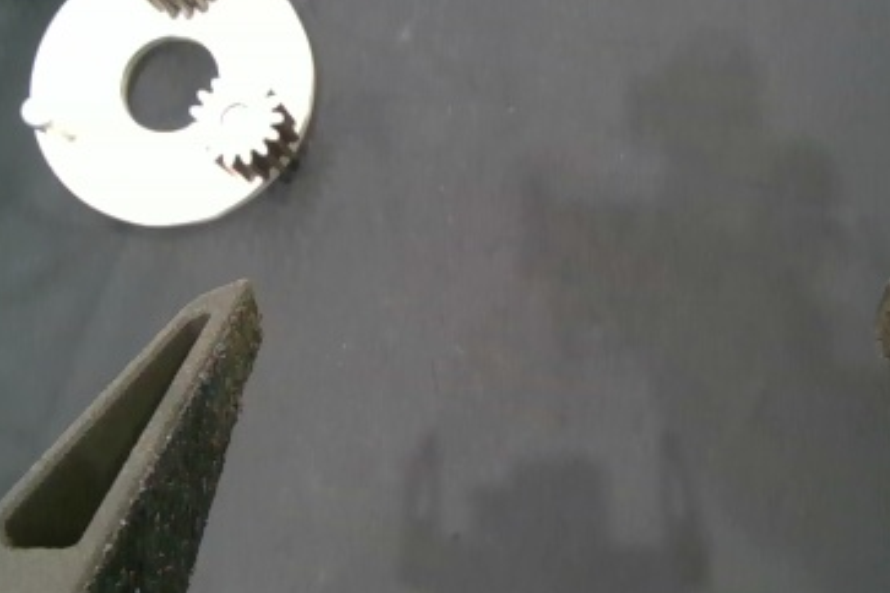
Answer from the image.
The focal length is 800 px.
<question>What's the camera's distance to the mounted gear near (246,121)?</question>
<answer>Its depth is about 0.345 metres.</answer>
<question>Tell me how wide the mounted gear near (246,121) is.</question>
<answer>About 0.045 metres.</answer>
